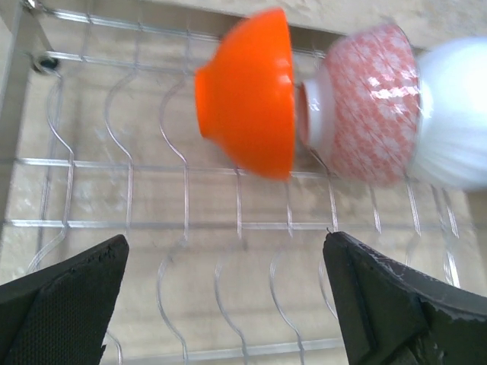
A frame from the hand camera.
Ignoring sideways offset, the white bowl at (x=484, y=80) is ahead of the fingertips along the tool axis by 0.107 m.
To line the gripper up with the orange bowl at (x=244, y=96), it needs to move 0.006 m to the right.
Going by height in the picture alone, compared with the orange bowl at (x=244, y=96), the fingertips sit lower.
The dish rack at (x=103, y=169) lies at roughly 0.266 m from the camera.
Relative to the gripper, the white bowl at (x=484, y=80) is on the right.
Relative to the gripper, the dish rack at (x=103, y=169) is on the left.
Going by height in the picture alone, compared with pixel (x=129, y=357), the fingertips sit higher.
